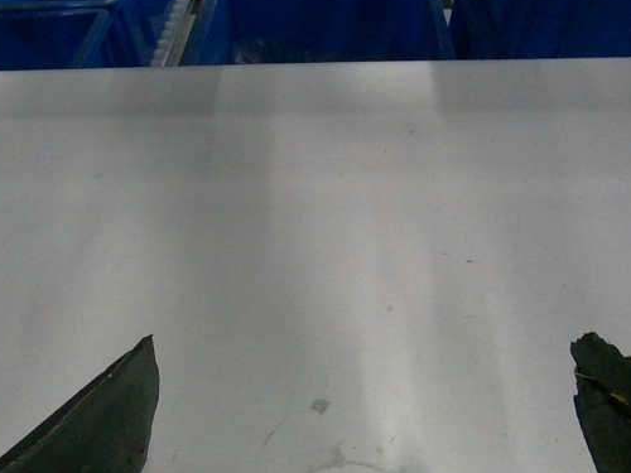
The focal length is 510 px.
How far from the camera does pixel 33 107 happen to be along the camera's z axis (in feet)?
0.875

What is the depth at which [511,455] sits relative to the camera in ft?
0.550

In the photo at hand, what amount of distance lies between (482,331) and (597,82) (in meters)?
0.152

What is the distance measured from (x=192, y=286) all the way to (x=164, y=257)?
19 millimetres

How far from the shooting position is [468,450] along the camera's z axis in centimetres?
16.9

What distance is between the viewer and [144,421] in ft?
0.301

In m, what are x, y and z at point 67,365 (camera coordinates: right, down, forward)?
(-0.095, 0.049, 0.193)

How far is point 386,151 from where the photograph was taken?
236mm

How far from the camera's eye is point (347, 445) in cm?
17.3

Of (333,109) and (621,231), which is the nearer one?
(621,231)

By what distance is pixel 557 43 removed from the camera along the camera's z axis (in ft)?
1.757

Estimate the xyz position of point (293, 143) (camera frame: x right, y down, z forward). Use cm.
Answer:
(-1.0, -4.4, 24.1)

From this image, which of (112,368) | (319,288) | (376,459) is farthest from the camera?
(319,288)

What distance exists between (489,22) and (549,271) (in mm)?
592

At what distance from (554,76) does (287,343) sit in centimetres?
19.1

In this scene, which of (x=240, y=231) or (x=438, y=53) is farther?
(x=438, y=53)

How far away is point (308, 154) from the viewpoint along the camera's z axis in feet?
0.779

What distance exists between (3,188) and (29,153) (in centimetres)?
2.2

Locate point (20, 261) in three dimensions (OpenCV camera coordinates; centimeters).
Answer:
(-12.7, 1.1, 21.9)

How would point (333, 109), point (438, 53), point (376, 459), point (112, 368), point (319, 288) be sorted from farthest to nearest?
point (438, 53)
point (333, 109)
point (319, 288)
point (376, 459)
point (112, 368)

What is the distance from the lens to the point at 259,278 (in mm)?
206

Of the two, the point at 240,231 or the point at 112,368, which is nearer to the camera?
the point at 112,368

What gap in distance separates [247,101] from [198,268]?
95 mm
